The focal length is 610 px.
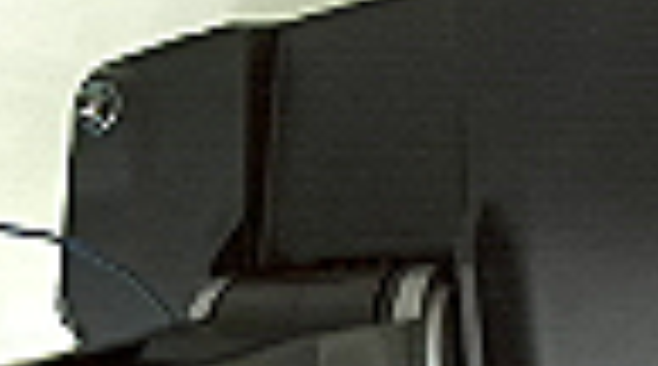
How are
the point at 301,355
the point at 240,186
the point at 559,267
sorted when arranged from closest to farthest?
the point at 301,355
the point at 559,267
the point at 240,186

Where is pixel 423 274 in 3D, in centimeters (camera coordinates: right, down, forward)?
(5.7, 5.5, 36.9)

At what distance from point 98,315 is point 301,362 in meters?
0.37

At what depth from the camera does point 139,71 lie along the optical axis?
607 millimetres

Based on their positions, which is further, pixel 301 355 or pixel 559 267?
pixel 559 267

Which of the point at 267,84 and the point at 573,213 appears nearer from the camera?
the point at 573,213

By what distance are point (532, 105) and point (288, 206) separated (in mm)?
223

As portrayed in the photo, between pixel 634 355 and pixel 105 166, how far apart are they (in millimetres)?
486

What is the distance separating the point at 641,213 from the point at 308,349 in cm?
23.6

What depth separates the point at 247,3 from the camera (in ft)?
2.87

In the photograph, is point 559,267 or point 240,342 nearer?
point 240,342

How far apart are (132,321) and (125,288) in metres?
0.03

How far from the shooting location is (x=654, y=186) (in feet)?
1.27

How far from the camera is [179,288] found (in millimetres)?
533

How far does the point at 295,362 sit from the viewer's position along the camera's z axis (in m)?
0.28

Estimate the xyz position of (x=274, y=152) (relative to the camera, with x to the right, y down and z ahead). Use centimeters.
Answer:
(-4.9, -2.7, 55.3)

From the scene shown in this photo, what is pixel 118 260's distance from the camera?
1.886 feet

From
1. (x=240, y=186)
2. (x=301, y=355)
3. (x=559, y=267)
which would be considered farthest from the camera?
(x=240, y=186)

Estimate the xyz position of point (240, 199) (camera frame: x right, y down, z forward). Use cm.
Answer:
(-7.5, 1.5, 52.2)

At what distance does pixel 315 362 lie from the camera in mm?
285

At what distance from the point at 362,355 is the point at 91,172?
0.41 meters

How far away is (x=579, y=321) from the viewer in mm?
387

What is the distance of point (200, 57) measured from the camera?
1.889 ft
